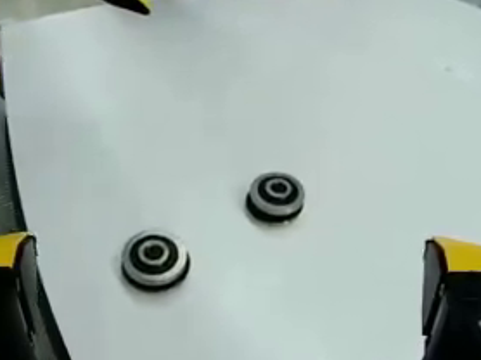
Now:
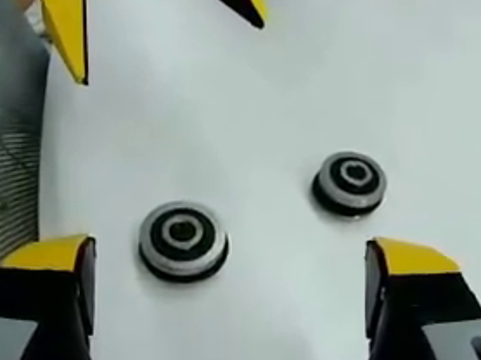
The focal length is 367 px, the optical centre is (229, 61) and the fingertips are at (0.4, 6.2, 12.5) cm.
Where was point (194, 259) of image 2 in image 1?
[165, 272]
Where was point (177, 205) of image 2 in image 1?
[146, 233]
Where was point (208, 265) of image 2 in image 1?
[176, 275]
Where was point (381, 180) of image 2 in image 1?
[300, 191]
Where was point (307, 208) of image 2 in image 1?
[244, 220]
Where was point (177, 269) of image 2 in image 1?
[152, 280]
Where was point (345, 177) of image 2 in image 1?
[270, 193]
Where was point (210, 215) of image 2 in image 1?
[171, 237]
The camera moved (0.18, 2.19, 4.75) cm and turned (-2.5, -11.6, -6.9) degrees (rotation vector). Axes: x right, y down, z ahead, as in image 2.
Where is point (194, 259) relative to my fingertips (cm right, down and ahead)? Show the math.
In image 1: (165, 272)
Lens distortion: too large to triangulate
Depth ≈ 15.0 cm
Right of the camera ≈ -1.6 cm
Down from the camera ≈ 9.0 cm
Offset = (right, down, depth) - fingertips = (-1.6, 9.0, 15.0) - (0.4, 6.2, 12.5) = (-2.0, 2.8, 2.5) cm
Would the fingertips close on that exact spot? no
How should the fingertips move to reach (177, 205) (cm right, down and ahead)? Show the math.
In image 1: (146, 233)
Lens distortion: too large to triangulate
Depth ≈ 17.8 cm
Right of the camera ≈ -2.7 cm
Down from the camera ≈ 7.4 cm
Offset = (right, down, depth) - fingertips = (-2.7, 7.4, 17.8) - (0.4, 6.2, 12.5) = (-3.1, 1.2, 5.3) cm
Would the fingertips close on that exact spot? no
